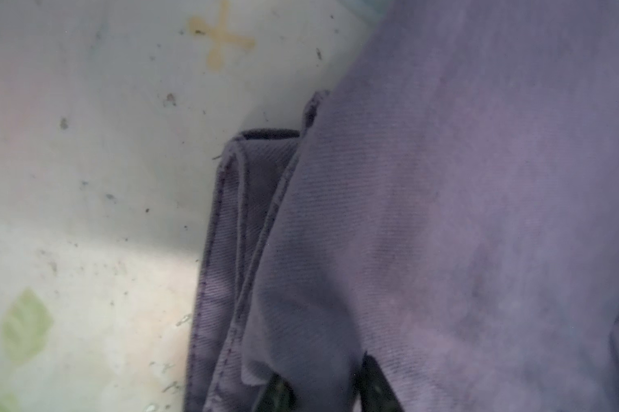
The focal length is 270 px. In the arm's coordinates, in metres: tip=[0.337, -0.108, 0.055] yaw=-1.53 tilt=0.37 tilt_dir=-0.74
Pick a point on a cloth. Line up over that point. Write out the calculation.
Cloth: at (488, 225)
Where the gripper would land: (328, 356)
Error right in the image ≈ 0.073 m
Error up in the image ≈ 0.036 m
Image right, in the arm's axes = (cos(yaw), sin(yaw)) = (cos(-1.53), sin(-1.53)) = (0.041, -0.999)
Image up, in the arm's axes = (-sin(yaw), cos(yaw)) = (0.999, 0.041)
Move = error right × image right + error up × image up = 0.073 × (0.041, -0.999) + 0.036 × (0.999, 0.041) = (0.039, -0.071) m
Goal = tip + move = (0.337, -0.108) + (0.039, -0.071) = (0.376, -0.179) m
Length of the move = √(0.039² + (-0.071)²) = 0.081 m
Already lined up (within 0.02 m)? 0.081 ≥ 0.02, so no
